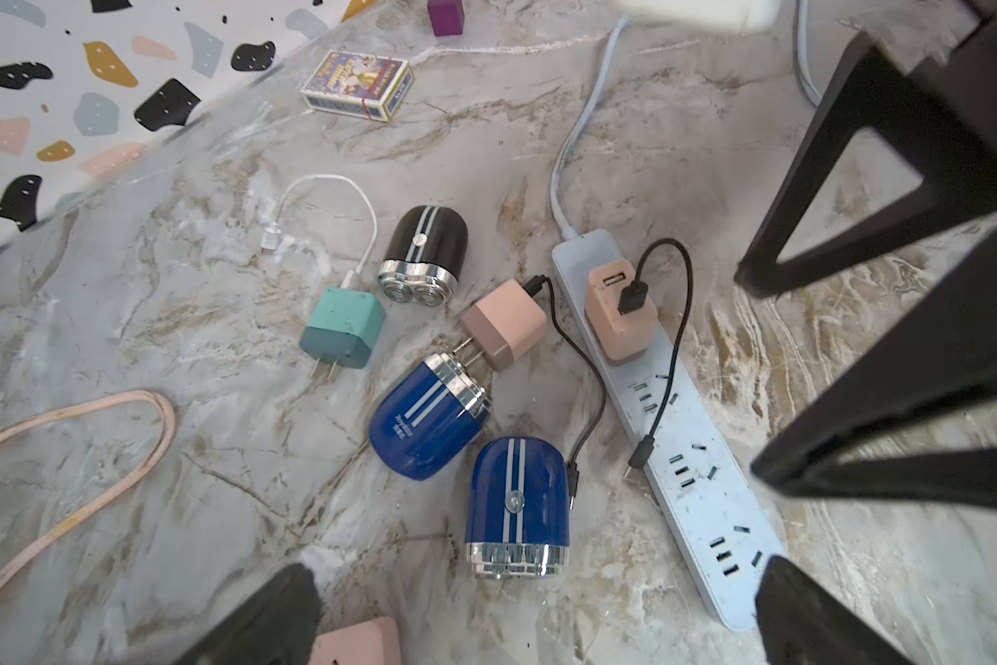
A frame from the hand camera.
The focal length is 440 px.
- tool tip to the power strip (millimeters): 168
